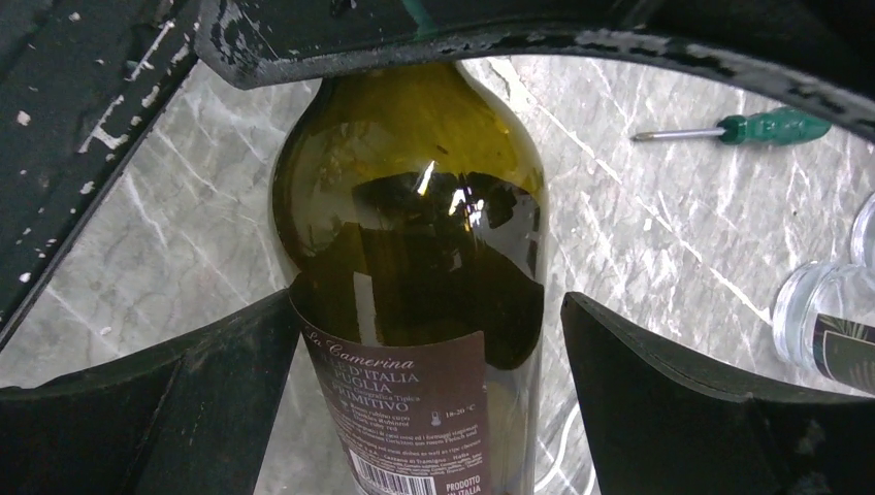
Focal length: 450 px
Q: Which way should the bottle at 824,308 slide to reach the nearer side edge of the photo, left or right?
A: Right.
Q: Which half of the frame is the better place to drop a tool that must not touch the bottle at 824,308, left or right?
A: Left.
